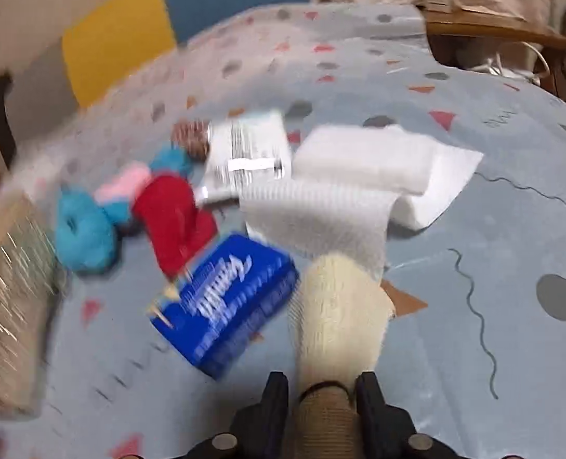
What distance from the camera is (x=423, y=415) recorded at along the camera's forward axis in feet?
0.353

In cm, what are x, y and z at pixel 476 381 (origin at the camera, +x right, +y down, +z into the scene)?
(8.5, 6.4, 11.0)

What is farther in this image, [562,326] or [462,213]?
[462,213]

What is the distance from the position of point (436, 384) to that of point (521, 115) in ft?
0.994

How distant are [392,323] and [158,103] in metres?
0.509

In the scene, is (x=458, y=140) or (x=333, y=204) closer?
(x=333, y=204)

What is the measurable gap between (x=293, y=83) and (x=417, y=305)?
31.1 cm

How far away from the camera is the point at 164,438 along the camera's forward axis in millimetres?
129

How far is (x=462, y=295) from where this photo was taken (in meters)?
0.142

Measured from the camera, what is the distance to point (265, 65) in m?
0.393

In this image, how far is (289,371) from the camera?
0.459ft

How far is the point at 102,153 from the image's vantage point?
0.472 meters

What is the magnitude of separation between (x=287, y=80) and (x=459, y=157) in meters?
0.235

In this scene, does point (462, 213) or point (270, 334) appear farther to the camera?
point (462, 213)

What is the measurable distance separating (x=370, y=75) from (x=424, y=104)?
0.112m

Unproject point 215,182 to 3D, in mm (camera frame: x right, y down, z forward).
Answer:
(-52, -37, 240)

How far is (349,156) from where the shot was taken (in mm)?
213

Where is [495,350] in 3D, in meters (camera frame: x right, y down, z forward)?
(0.099, 0.053, 0.117)

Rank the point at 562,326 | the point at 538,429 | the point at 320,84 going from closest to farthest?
the point at 538,429, the point at 562,326, the point at 320,84

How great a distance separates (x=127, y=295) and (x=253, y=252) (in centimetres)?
11.7

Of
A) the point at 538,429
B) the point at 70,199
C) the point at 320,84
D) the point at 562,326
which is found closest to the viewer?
the point at 538,429

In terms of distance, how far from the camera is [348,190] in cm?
15.7

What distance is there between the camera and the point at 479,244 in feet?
0.529
